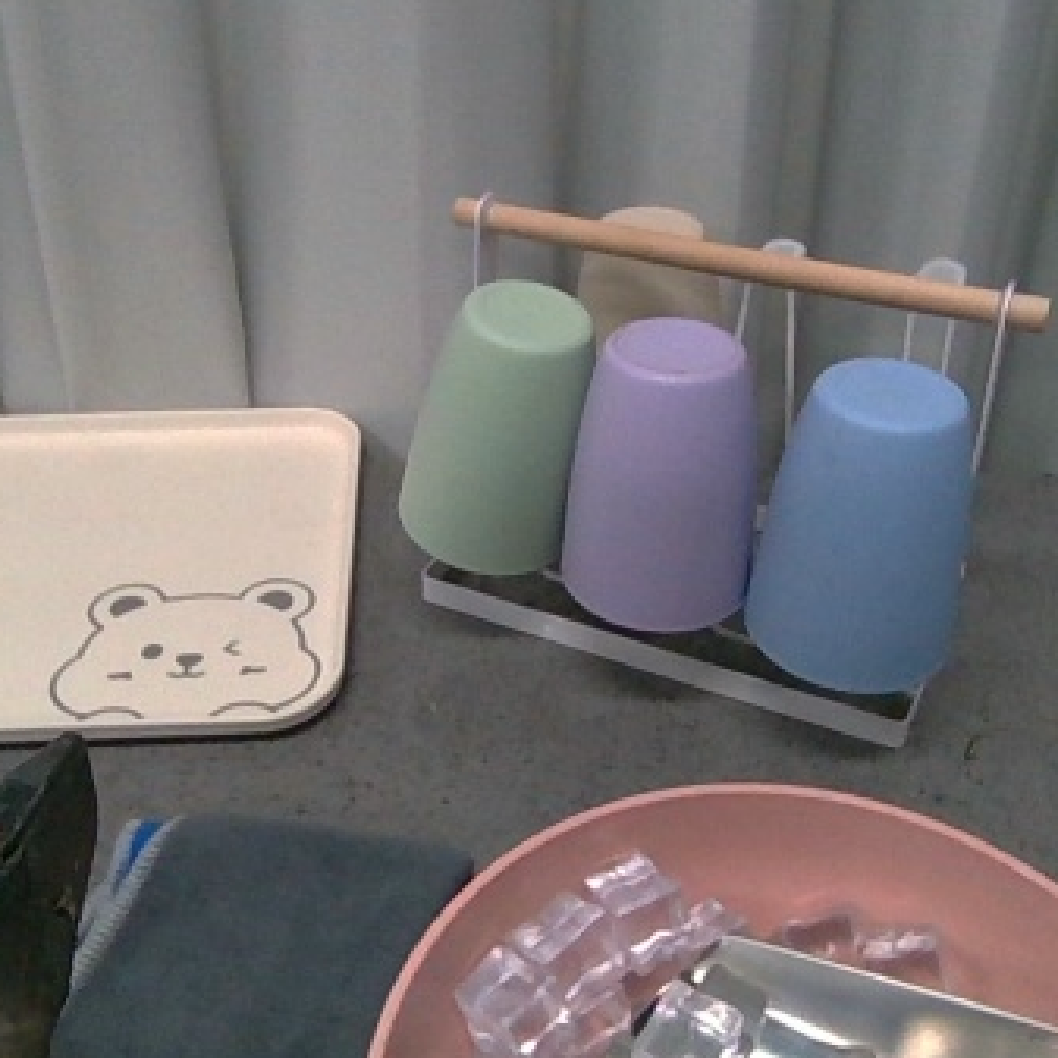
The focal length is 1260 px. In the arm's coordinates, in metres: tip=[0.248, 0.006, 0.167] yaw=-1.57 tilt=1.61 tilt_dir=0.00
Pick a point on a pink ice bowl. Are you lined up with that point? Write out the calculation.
Pink ice bowl: at (510, 915)
Where the gripper would land if it went straight down: below the picture
Offset right in the picture ~ -0.006 m
Offset up in the picture ~ 0.158 m
Picture right, in the arm's axes = (cos(yaw), sin(yaw)) = (cos(-1.57), sin(-1.57)) = (0.001, -1.000)
Picture up, in the arm's axes = (-sin(yaw), cos(yaw)) = (1.000, 0.001)
Move = offset right * picture right + offset up * picture up = -0.006 * (0.001, -1.000) + 0.158 * (1.000, 0.001) = (0.158, 0.006) m
Target = tip + move = (0.248, 0.006) + (0.158, 0.006) = (0.406, 0.012) m
Distance to move = sqrt(0.158**2 + 0.006**2) = 0.158 m
Lined up (within 0.02 m)? 0.158 >= 0.02, so no
